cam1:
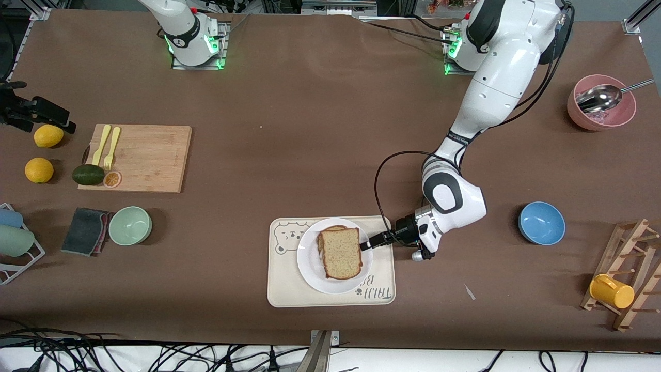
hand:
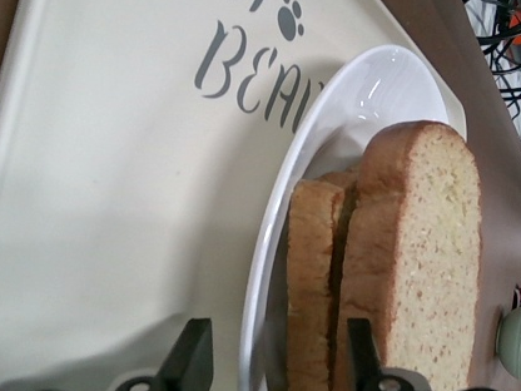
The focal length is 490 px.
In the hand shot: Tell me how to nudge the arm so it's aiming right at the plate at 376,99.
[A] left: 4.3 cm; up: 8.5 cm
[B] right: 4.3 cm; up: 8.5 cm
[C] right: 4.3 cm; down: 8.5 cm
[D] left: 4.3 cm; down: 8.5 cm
[B]
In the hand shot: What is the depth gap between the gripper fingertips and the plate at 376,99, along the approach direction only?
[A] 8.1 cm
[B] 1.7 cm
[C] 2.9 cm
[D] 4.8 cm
[A]
